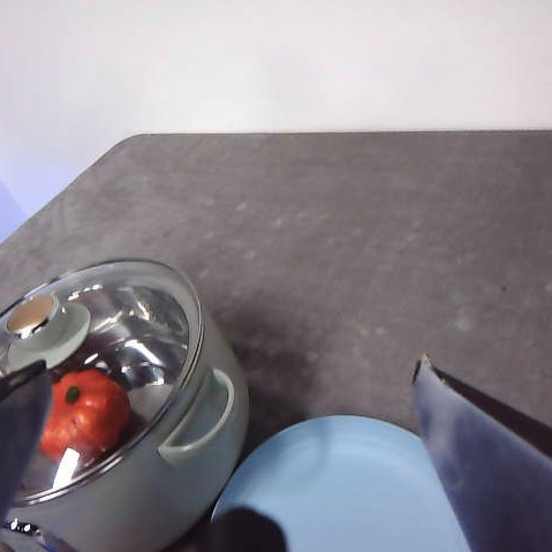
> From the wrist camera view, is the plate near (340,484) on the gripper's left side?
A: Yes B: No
B
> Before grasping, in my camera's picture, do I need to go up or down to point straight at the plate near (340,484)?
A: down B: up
A
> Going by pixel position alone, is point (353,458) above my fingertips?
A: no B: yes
A
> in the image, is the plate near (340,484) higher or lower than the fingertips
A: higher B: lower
B
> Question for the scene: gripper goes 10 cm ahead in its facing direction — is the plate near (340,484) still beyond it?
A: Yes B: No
A
